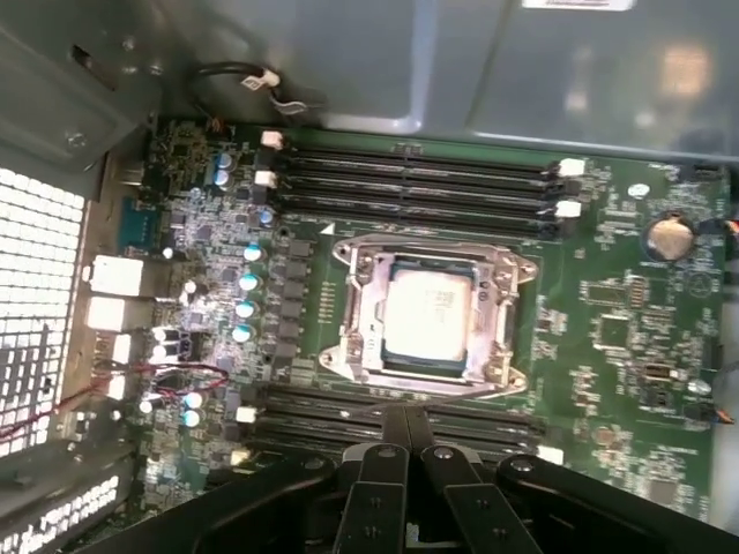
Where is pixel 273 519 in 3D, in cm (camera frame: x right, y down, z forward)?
(-2.1, 5.0, 9.6)

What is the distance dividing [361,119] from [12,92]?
5.66 inches

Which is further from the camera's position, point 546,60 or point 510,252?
point 510,252

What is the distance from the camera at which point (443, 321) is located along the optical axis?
22.2 centimetres

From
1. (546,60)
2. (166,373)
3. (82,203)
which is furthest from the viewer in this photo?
(166,373)

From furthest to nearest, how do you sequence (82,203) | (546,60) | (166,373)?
1. (166,373)
2. (82,203)
3. (546,60)

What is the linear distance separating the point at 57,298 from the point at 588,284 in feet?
0.812

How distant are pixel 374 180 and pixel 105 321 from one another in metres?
0.146

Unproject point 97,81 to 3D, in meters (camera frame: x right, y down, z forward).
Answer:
(-0.102, -0.075, 0.169)

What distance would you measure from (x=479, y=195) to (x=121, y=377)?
0.659 ft

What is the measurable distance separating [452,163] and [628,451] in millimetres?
166

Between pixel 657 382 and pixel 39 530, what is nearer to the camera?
pixel 39 530

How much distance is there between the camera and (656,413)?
220 mm

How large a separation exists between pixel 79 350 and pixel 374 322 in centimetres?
14.1

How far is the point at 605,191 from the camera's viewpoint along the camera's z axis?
229mm

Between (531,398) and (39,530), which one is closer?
(39,530)

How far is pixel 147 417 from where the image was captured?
0.236m

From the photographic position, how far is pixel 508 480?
106 mm

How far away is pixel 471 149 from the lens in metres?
0.233

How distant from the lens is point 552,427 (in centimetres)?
22.3

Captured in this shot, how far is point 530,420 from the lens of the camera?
0.717 feet

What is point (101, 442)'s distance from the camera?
0.732ft

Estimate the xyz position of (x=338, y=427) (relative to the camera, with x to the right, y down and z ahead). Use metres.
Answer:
(-0.016, 0.072, 0.226)
